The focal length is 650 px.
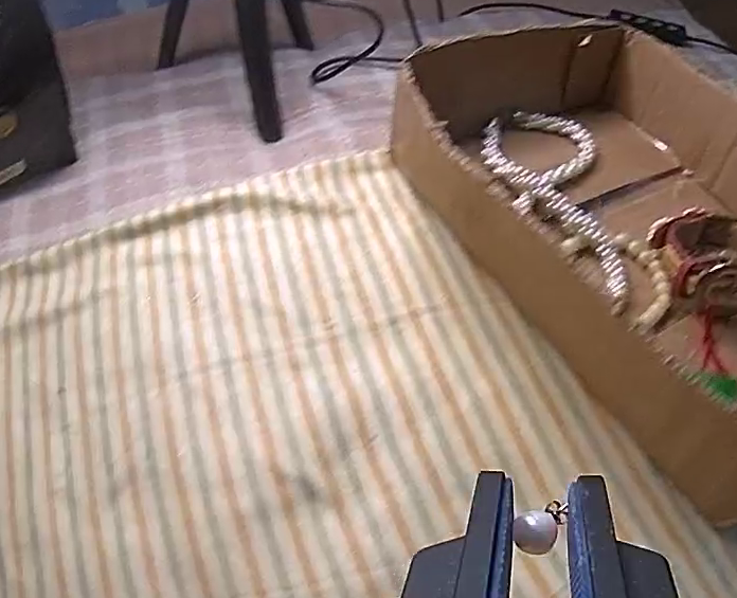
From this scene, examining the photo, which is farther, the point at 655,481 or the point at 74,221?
the point at 74,221

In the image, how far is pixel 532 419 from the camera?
0.249 meters

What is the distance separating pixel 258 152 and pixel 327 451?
0.189m

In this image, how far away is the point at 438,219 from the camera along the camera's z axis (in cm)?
32.4

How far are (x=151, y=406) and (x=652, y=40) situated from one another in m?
0.335

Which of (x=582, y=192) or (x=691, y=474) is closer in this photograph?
(x=691, y=474)

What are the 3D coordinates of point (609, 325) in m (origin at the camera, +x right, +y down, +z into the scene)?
(0.083, 0.009, 0.216)

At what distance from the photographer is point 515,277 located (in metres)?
0.270

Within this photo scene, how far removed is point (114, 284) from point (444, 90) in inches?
7.61

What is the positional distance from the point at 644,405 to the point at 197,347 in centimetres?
18.2

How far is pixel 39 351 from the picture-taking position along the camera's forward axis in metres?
0.270

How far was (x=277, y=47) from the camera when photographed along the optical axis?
0.448 m

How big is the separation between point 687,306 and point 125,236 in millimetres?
275

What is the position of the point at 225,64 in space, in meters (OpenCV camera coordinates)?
(-0.106, -0.160, 0.428)

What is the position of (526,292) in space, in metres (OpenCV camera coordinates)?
(0.066, -0.003, 0.267)

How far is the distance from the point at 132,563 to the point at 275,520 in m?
0.057

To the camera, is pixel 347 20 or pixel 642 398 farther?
pixel 347 20

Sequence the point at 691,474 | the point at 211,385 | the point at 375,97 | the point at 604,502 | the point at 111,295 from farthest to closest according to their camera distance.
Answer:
the point at 375,97 → the point at 111,295 → the point at 211,385 → the point at 691,474 → the point at 604,502

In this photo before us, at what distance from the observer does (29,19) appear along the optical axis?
11.51 inches

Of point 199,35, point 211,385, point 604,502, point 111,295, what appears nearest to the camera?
point 604,502

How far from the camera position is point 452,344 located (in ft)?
0.895

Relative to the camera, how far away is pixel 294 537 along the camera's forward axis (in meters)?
0.219

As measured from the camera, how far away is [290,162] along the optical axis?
1.168 ft
